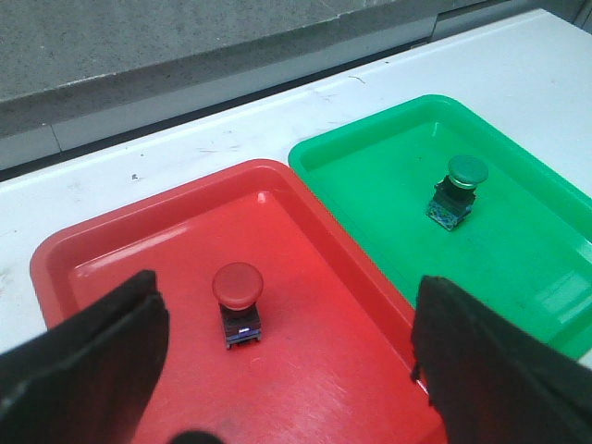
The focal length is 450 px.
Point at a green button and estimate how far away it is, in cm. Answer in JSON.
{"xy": [467, 171], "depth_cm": 43.1}
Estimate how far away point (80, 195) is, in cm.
48.2
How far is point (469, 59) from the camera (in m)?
0.730
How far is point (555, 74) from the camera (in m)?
0.715
